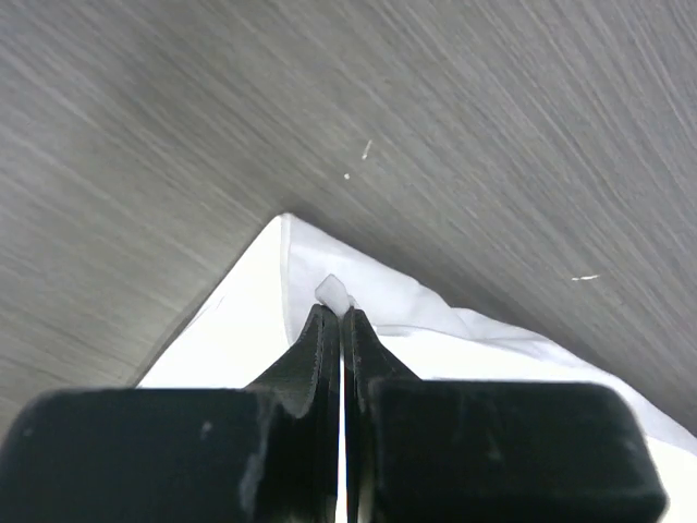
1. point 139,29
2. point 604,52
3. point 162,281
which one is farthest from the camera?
point 604,52

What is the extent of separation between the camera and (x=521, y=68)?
238 mm

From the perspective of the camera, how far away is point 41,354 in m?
0.221

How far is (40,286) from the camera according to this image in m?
0.210

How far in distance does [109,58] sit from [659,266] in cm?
37.4

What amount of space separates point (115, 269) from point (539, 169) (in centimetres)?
24.9

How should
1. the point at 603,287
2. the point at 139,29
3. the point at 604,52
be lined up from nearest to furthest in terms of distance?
the point at 139,29
the point at 604,52
the point at 603,287

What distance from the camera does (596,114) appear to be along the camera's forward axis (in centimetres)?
26.1

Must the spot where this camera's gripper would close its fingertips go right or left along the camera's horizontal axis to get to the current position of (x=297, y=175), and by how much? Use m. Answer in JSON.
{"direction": "left", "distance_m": 0.024}

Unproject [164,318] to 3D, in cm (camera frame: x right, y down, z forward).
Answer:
(-10.0, 3.0, 23.2)

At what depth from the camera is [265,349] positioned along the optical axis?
24.4cm

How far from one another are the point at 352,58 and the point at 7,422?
26.4 cm

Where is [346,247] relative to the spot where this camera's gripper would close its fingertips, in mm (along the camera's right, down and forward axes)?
(2, -27, 96)

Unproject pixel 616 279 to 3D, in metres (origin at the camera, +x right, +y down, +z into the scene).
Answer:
(0.195, 0.011, 0.310)

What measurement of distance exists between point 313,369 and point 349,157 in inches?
6.36

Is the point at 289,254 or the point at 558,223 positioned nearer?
the point at 289,254

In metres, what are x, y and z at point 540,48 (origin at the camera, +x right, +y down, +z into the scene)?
(0.107, -0.121, 0.238)

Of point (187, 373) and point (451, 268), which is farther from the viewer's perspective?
point (451, 268)

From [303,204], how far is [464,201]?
0.098 m

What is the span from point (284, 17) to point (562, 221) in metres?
0.208

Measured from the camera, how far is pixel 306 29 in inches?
8.03

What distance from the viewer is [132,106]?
19.5cm

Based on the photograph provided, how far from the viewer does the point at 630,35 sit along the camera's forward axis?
0.817ft

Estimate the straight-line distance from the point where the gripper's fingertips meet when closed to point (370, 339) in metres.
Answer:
0.041

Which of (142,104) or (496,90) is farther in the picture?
(496,90)

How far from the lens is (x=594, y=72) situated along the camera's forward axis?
25.1 centimetres

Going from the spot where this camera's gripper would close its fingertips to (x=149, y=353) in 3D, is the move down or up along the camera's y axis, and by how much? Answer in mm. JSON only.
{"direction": "down", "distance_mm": 32}
